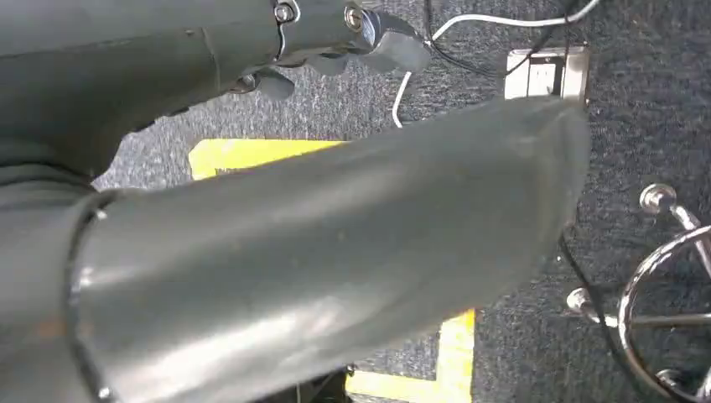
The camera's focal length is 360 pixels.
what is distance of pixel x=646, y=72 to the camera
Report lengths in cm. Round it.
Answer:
24
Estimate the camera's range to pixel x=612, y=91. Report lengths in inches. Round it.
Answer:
10
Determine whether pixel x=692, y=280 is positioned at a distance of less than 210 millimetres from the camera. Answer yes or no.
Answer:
No
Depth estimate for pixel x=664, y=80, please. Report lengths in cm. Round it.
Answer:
24
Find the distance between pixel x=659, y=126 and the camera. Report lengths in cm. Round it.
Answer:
25
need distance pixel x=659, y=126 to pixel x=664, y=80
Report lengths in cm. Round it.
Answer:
3
